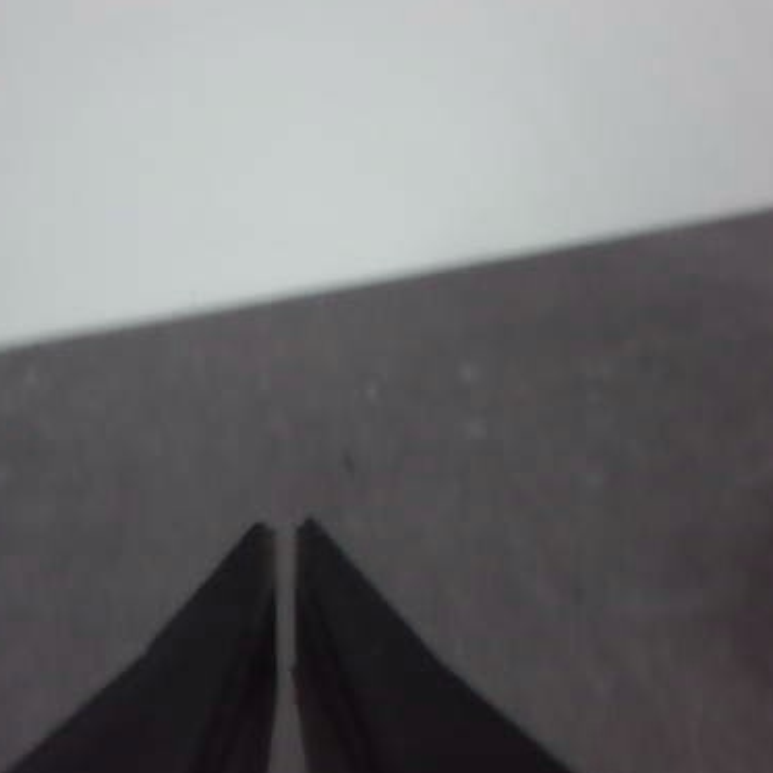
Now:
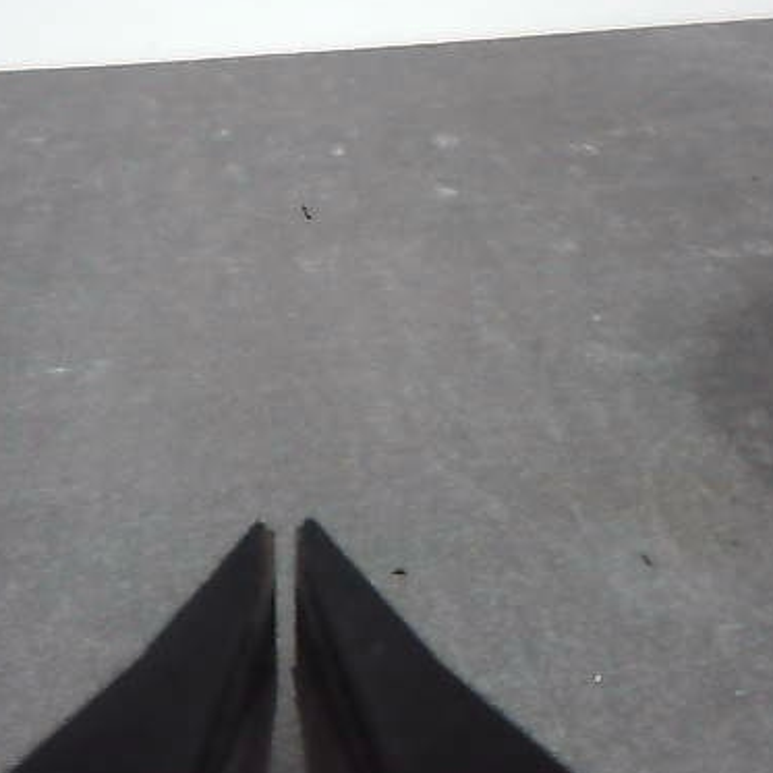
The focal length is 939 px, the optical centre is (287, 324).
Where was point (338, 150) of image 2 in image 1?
[372, 391]
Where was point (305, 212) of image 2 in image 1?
[348, 462]
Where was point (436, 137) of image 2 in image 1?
[461, 371]
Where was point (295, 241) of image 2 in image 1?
[340, 495]
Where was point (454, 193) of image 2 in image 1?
[484, 430]
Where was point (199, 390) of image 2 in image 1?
hidden
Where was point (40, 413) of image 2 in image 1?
hidden
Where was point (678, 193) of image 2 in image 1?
[693, 413]
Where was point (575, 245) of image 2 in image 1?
[601, 478]
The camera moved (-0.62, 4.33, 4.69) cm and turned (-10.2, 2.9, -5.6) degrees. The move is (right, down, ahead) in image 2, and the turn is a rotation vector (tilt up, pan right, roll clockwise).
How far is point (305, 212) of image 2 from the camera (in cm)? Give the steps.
Same point in image 1: (348, 462)
Lens distortion: small
Without the rotation = (348, 462) rotated by (10.2, -2.9, 5.6) degrees = (294, 297)
Shift in y = 297 - 212 = 85 px
Pixels from centre = 297 - 324 = -27 px
Depth = (focal length * move down - pixels from centre * move ahead) / shift = (939 * 4.33 - (-27) * 4.69) / 85 = (4065.87 - (-126.63)) / 85 = 4192.5 / 85 = 49.3 cm
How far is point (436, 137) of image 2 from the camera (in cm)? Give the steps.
Same point in image 1: (461, 371)
Lens distortion: small
Without the rotation = (461, 371) rotated by (10.2, -2.9, 5.6) degrees = (416, 218)
Shift in y = 218 - 137 = 81 px
Pixels from centre = 218 - 324 = -106 px
Depth = (focal length * move down - pixels from centre * move ahead) / shift = (939 * 4.33 - (-106) * 4.69) / 81 = (4065.87 - (-497.14)) / 81 = 4563.01 / 81 = 56.3 cm
